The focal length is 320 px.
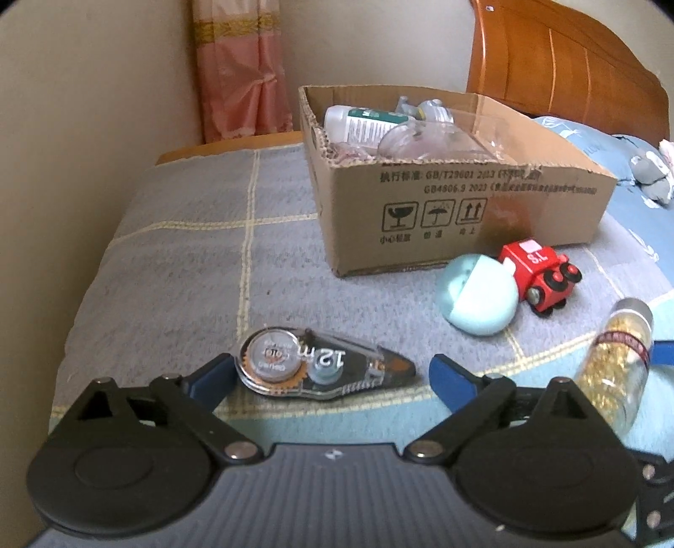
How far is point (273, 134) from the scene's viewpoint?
380 mm

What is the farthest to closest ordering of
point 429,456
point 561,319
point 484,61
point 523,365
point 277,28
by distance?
point 484,61 → point 277,28 → point 561,319 → point 523,365 → point 429,456

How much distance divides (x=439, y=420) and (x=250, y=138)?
1.264ft

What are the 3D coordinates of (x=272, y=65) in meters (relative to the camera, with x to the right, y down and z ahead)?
(-0.158, -0.560, 0.659)

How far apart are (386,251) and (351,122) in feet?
0.466

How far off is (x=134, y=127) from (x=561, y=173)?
0.524 m

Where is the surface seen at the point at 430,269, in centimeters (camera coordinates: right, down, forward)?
(6.5, -0.9, 20.4)

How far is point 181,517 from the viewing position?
38 mm

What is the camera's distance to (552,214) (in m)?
0.191

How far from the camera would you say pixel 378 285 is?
195 millimetres

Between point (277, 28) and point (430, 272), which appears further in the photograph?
point (277, 28)

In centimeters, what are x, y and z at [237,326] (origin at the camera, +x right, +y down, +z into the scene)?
(-5.4, 2.4, 17.1)

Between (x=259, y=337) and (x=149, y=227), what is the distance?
161 mm

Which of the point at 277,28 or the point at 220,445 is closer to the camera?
the point at 220,445

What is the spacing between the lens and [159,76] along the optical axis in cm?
42.8

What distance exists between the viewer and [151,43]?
364mm

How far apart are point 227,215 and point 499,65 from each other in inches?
44.21

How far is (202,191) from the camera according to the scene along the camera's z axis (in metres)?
0.271

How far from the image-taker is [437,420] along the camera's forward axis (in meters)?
0.135

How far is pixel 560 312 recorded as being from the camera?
0.587 ft

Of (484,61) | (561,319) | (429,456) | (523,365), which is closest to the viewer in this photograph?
(429,456)

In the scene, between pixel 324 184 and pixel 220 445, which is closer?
pixel 220 445

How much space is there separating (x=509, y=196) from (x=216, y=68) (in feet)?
2.526
